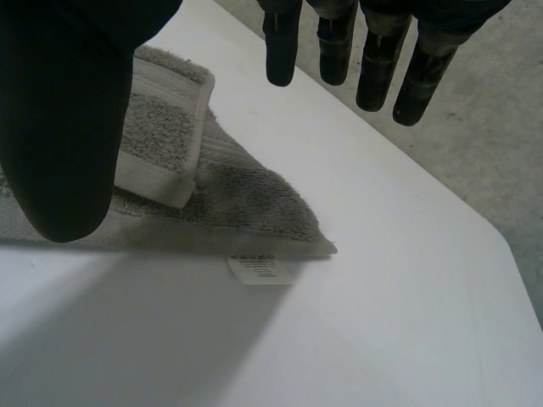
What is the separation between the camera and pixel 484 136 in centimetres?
60.7

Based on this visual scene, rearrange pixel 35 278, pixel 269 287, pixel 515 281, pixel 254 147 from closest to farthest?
pixel 35 278, pixel 269 287, pixel 254 147, pixel 515 281

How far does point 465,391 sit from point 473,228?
381 mm

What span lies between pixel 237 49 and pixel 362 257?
419 millimetres

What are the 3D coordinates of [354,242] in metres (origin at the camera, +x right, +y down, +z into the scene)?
(0.080, 0.039, 0.312)

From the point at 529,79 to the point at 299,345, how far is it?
2.027 ft

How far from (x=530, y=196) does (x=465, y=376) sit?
0.499 metres

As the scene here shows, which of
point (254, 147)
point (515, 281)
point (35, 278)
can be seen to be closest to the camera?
point (35, 278)

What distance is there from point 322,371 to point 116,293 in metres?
0.121

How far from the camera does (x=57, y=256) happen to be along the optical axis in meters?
0.159

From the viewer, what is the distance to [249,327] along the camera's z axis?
186mm

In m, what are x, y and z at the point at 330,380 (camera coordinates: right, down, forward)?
(0.035, 0.102, 0.189)

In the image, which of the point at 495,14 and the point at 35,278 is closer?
the point at 35,278

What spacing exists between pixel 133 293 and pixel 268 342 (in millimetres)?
77

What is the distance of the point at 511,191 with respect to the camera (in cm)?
62.0

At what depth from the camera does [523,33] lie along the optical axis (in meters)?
0.533

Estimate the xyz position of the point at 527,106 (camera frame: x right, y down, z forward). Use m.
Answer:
(0.441, -0.161, 0.564)

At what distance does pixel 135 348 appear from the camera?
14.8cm

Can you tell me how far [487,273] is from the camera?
451mm

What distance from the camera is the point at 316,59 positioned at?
681mm

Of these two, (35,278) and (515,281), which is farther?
(515,281)

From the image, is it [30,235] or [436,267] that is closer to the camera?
[30,235]

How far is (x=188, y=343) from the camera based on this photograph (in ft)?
0.530
